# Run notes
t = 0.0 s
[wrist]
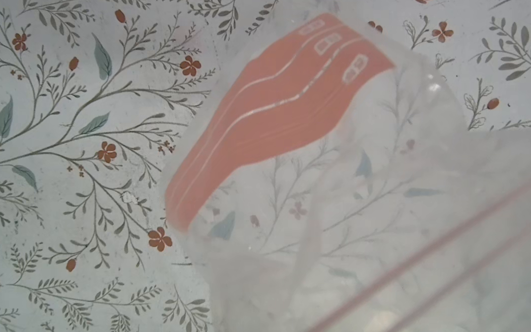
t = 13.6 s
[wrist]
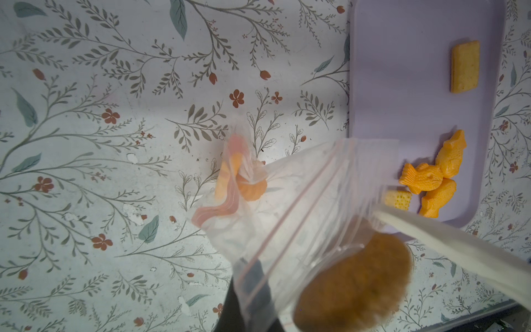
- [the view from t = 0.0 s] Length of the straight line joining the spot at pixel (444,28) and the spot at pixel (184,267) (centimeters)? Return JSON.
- {"value_cm": 24}
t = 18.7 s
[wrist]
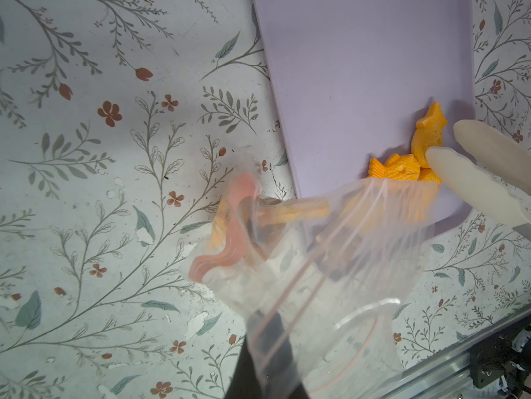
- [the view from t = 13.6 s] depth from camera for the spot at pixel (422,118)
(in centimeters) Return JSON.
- {"value_cm": 24}
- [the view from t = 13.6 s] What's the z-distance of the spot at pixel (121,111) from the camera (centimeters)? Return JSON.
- {"value_cm": 18}
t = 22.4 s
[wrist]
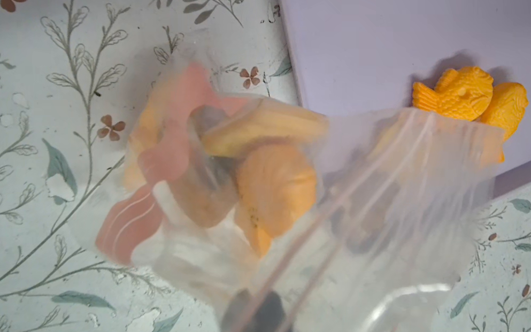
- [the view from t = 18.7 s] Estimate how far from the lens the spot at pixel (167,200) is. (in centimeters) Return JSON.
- {"value_cm": 20}
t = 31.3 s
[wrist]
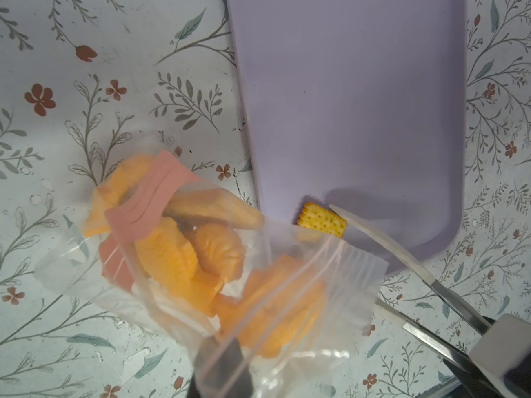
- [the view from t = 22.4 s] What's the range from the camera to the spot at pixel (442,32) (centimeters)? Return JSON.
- {"value_cm": 23}
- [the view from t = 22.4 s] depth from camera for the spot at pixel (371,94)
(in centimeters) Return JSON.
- {"value_cm": 23}
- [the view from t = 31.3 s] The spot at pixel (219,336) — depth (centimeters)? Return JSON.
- {"value_cm": 9}
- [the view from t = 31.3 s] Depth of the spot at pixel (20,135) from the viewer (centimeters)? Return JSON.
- {"value_cm": 15}
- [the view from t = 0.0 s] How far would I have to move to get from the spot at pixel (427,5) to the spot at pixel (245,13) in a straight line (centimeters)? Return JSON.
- {"value_cm": 12}
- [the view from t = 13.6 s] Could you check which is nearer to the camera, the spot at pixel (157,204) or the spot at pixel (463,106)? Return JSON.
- {"value": "spot at pixel (157,204)"}
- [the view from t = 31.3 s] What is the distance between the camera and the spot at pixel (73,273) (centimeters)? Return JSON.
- {"value_cm": 18}
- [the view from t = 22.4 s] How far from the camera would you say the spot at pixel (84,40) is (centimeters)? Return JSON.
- {"value_cm": 18}
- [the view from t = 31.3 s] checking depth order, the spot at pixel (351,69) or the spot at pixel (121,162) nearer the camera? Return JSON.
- {"value": "spot at pixel (121,162)"}
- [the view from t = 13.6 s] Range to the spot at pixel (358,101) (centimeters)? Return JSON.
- {"value_cm": 22}
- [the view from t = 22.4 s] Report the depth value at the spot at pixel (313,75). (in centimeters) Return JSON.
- {"value_cm": 21}
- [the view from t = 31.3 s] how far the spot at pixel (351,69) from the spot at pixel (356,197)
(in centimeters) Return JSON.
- {"value_cm": 10}
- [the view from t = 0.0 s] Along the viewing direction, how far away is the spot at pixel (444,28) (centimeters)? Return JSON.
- {"value_cm": 23}
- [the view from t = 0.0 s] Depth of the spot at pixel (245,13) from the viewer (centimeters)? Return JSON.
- {"value_cm": 24}
